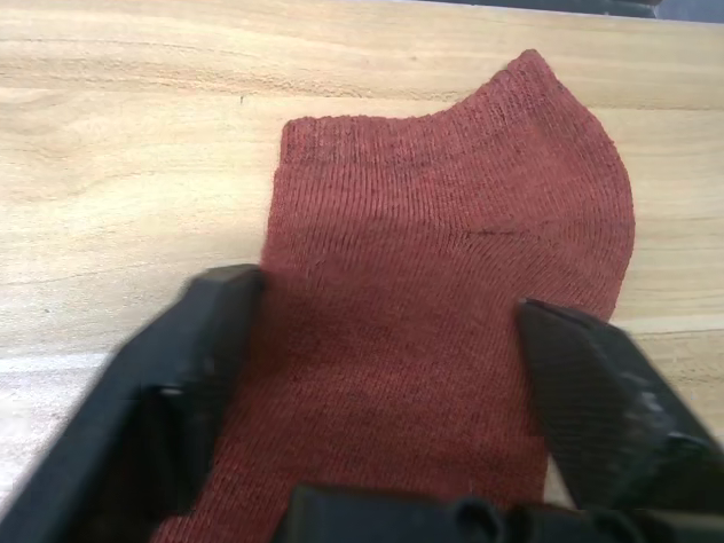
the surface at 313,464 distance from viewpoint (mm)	88
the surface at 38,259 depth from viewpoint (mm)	106
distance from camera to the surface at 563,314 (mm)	86
